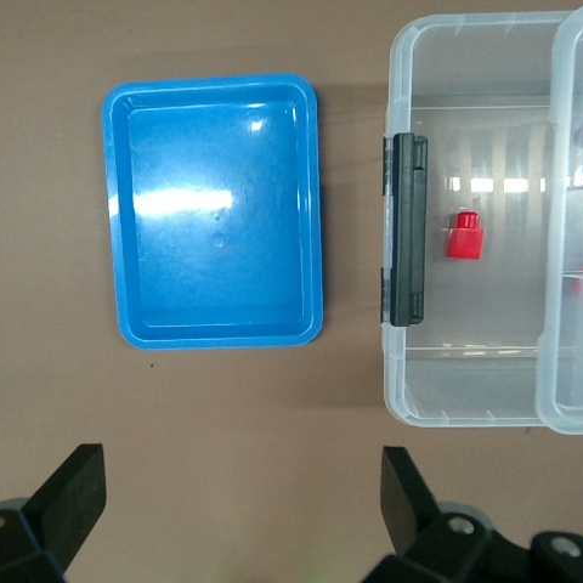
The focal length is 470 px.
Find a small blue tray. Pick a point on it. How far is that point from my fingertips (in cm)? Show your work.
Where the fingertips would meet: pixel (242, 474), depth ≈ 16.4 cm
Small blue tray: pixel (213, 173), depth ≈ 60.4 cm
Ahead = object depth - fingertip depth = 60.4 - 16.4 = 44.0 cm
Right of the fingertips ≈ -6.6 cm
Down from the fingertips ≈ -22.1 cm
Total distance = sqrt(ahead^2 + right^2 + down^2) = sqrt(44.0^2 + (-6.6)^2 + (-22.1)^2) = 49.7 cm
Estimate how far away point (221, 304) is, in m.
0.63
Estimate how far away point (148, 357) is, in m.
0.64
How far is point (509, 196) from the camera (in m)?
0.59
